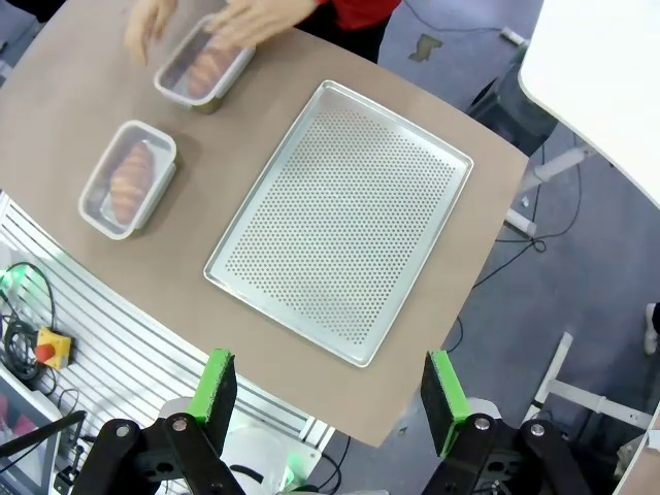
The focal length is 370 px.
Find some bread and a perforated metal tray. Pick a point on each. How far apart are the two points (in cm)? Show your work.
Bread: at (130, 177), depth ≈ 57.4 cm
Perforated metal tray: at (340, 221), depth ≈ 61.0 cm
Difference across the image ≈ 37.1 cm
Depth difference = 61.0 − 57.4 = 3.6 cm
Total distance = √(difference across the image² + depth difference²) = √(37.1² + 3.6²) = 37.3 cm
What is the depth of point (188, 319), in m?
0.589
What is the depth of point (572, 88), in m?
0.662
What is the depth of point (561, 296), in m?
1.520
